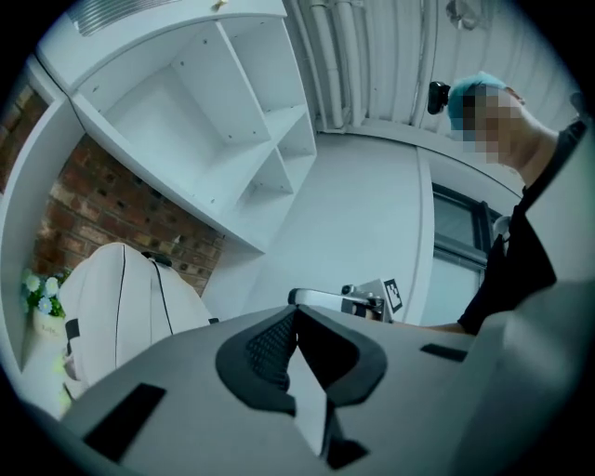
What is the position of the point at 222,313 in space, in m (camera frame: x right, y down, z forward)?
(-0.339, 0.343, 0.542)

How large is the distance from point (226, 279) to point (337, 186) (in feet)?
3.169

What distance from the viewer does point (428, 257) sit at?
667 millimetres

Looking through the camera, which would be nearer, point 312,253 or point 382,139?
point 312,253

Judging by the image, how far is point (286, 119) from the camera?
46.6 centimetres

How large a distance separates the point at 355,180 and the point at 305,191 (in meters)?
0.404

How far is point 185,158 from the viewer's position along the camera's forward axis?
0.372 metres

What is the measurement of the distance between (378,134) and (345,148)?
0.382 m

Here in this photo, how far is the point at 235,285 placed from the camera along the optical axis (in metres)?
0.576

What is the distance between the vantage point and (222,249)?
734mm

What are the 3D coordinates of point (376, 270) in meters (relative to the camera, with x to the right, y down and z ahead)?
(0.449, 0.189, 0.743)

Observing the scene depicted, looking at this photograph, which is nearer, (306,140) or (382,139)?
(306,140)

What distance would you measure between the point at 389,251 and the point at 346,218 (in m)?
0.345

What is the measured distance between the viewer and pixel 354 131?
1171 mm

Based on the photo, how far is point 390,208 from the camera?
2.804 feet

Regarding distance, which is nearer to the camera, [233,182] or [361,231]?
[233,182]

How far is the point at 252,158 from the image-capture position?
39.5 cm

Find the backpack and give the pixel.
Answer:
(121, 306)
